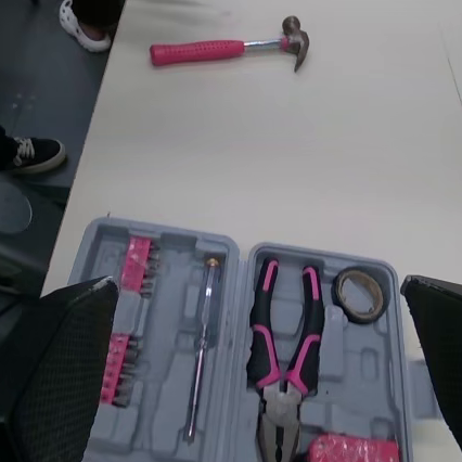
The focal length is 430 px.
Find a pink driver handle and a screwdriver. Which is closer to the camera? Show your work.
Pink driver handle: pixel (212, 50), depth ≈ 43.0 cm
Screwdriver: pixel (212, 265), depth ≈ 32.3 cm
Compare the depths: 32.3 < 43.0
Answer: screwdriver
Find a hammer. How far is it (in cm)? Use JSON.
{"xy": [293, 41], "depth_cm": 44.7}
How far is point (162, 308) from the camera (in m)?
0.314
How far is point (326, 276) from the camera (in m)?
0.334
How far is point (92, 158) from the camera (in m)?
0.381
